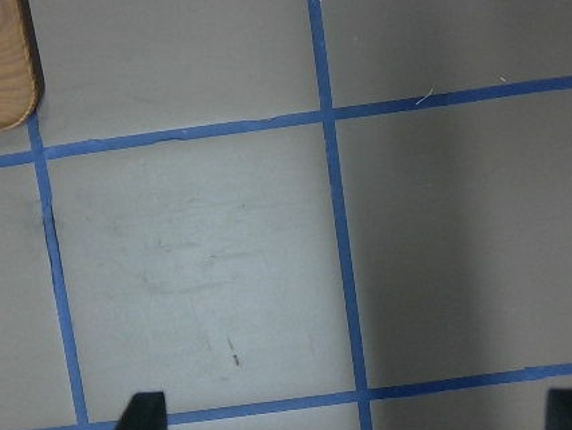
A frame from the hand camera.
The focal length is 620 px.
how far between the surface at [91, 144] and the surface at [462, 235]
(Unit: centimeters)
Around 31.7 centimeters.
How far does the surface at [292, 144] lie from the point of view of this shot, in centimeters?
That's 50.8 centimeters.
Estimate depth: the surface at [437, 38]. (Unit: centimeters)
Around 49.0 centimeters.
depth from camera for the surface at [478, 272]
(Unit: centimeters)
Somewhere near 51.7 centimeters.
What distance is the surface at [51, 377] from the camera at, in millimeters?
About 547 millimeters from the camera.
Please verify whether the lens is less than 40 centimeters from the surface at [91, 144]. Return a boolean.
False
